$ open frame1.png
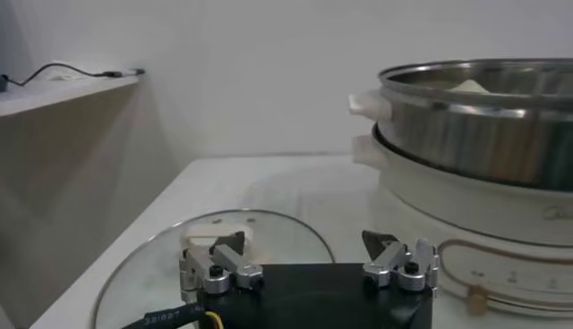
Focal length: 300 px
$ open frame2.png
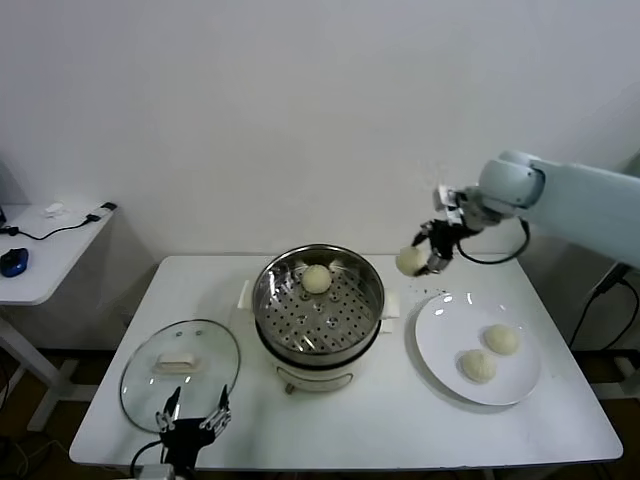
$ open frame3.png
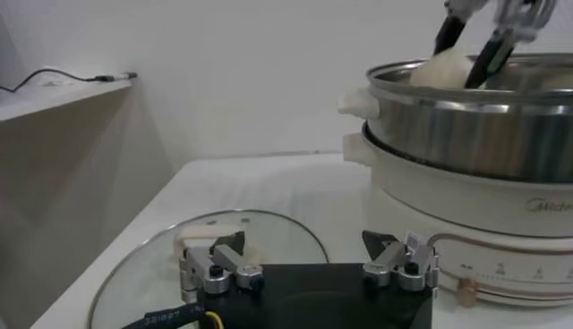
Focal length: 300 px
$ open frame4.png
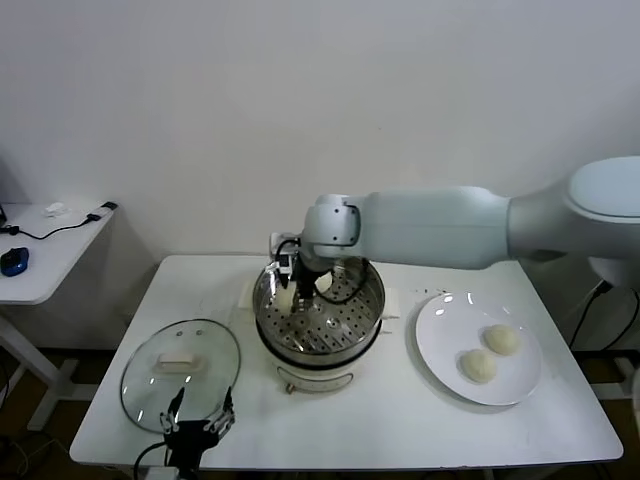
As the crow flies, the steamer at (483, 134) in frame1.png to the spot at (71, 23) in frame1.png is 808 mm.
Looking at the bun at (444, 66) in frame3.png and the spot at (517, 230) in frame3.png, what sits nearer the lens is the spot at (517, 230) in frame3.png.
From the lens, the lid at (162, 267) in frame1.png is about 388 mm away.
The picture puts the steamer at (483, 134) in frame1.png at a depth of 239 mm.
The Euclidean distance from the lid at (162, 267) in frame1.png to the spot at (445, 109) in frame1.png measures 380 mm.
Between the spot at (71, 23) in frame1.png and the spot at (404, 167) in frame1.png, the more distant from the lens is the spot at (71, 23) in frame1.png.
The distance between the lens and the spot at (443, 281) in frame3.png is 315 mm.
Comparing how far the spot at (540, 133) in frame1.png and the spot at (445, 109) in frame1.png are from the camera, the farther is the spot at (445, 109) in frame1.png.
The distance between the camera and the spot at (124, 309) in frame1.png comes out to 330 mm.
